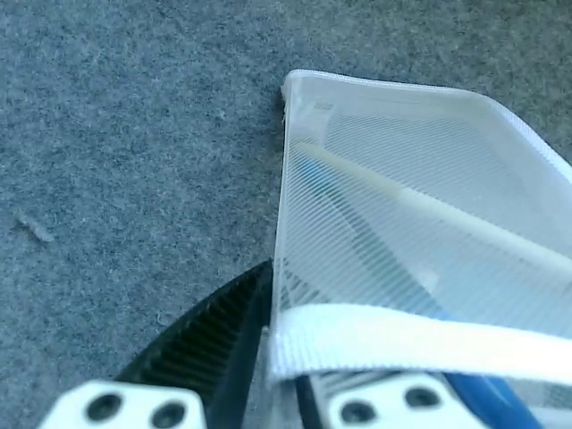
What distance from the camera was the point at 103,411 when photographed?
7.4 centimetres

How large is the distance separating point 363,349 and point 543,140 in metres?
0.243

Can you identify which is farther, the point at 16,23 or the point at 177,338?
the point at 16,23

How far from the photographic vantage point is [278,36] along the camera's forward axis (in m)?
0.267

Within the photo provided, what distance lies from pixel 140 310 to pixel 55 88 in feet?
0.494

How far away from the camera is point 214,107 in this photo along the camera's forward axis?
0.851ft

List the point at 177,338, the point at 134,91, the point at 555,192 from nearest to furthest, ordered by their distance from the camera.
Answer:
the point at 177,338 → the point at 555,192 → the point at 134,91

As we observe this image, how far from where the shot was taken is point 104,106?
25.7 cm

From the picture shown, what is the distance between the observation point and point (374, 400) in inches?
2.82

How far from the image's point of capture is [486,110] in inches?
10.22

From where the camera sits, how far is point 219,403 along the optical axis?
0.081 meters

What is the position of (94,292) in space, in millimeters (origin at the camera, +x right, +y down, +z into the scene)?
(-114, 47, 243)

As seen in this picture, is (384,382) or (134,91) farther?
(134,91)

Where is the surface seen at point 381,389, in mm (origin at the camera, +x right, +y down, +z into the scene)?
(17, 32, 74)

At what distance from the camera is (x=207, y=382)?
85mm

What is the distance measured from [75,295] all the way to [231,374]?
0.623ft

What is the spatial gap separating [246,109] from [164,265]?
111 millimetres

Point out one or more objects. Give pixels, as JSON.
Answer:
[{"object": "white mesh pouch", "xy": [420, 242]}]
